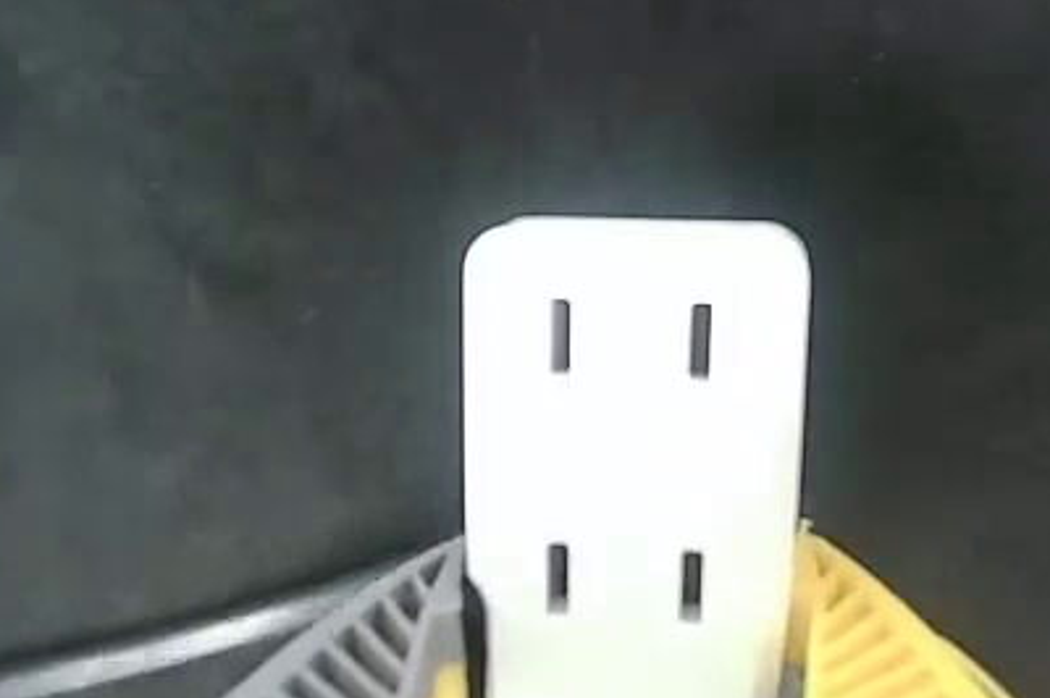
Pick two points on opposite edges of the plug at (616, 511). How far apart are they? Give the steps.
Physical size ≈ 3.1 cm
Edge pixels: (465, 511), (796, 511)
Size in the image = 796 - 465 = 331 px
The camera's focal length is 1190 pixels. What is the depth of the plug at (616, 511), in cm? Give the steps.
Distance from the camera = focal length × physical size / size in the image = 1190 × 3.1 / 331 = 11.1 cm
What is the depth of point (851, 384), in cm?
15.5
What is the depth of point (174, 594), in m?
0.174
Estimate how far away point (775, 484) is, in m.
0.108
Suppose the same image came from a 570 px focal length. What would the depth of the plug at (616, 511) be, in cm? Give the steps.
Distance from the camera = focal length × physical size / size in the image = 570 × 3.1 / 331 = 5.3 cm
